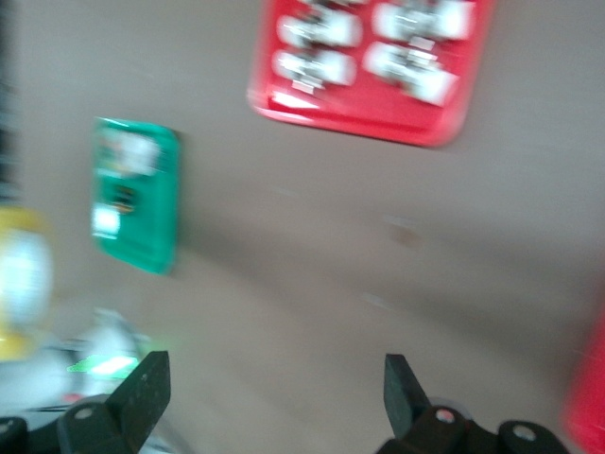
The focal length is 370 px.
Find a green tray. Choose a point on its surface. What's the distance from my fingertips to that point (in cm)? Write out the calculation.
Where the fingertips would meet: pixel (280, 361), depth ≈ 16.4 cm
Green tray: pixel (135, 179), depth ≈ 86.1 cm
Ahead = object depth − fingertip depth = 86.1 − 16.4 = 69.7 cm
Right of the fingertips ≈ -38.9 cm
Down from the fingertips ≈ -17.6 cm
Distance = √(ahead² + right² + down²) = √(69.7² + (-38.9)² + (-17.6)²) = 81.7 cm
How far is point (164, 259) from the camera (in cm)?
83.9
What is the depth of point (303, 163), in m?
0.621
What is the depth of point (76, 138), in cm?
101.9
